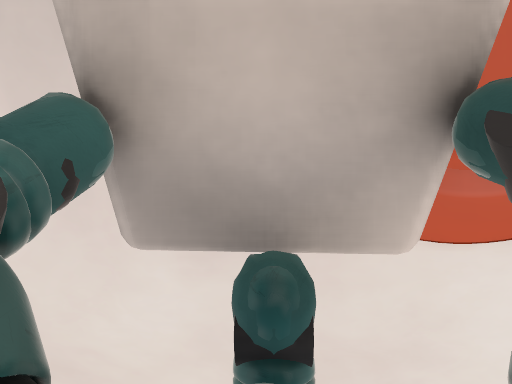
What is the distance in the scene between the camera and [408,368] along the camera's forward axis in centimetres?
54.6

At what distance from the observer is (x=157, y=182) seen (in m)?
0.128

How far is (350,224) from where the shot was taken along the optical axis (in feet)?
0.454

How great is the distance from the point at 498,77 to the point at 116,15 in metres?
0.289

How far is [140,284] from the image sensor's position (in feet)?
1.529

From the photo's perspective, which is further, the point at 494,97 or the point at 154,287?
the point at 154,287

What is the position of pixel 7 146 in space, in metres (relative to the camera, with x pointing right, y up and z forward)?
(-0.045, 0.008, 0.083)

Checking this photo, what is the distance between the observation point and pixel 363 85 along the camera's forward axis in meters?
0.106

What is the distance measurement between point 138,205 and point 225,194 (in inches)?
1.04

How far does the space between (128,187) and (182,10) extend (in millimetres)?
55

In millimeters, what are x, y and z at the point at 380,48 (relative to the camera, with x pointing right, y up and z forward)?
(27, 32, 100)

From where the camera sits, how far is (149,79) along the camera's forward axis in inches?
4.18

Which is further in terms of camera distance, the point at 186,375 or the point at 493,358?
the point at 186,375

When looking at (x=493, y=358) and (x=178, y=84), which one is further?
(x=493, y=358)

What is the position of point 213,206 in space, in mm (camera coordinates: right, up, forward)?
(-13, -4, 134)

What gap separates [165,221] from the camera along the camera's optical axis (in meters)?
0.139

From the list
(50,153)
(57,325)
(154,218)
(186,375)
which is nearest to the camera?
(50,153)

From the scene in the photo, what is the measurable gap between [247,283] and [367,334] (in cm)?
43.1

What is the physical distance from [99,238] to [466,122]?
0.385m

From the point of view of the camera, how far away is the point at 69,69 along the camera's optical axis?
0.321 metres

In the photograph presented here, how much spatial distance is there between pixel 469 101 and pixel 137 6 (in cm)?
7.4

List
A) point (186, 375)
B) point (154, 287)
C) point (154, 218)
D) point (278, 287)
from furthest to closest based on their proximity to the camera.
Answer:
point (186, 375) > point (154, 287) > point (154, 218) > point (278, 287)

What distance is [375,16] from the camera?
9.5cm
